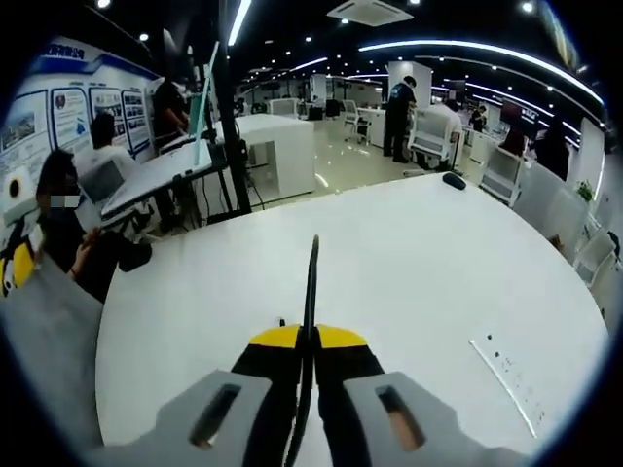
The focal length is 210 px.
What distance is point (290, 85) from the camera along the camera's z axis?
4635mm

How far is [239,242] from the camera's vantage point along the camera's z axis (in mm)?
379

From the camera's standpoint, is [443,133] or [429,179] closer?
[429,179]

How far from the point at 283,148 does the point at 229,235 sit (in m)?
1.513

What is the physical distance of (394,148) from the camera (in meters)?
2.903

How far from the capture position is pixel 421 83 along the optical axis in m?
3.667

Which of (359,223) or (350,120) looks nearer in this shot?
(359,223)

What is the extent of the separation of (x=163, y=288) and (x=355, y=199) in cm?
46.3

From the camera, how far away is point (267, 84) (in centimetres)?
441.4

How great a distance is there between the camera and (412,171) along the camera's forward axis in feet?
8.294

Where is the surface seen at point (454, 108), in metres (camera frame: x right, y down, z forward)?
(1.810, -1.604, 1.740)

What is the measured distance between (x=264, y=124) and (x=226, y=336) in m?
2.005

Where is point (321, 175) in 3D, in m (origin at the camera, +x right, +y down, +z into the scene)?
(0.139, -0.766, 2.556)

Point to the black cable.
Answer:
(312, 282)

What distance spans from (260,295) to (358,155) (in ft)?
11.256

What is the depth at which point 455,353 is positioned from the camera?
18.4 cm

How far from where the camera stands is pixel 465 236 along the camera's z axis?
36.7 centimetres

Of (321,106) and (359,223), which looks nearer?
(359,223)
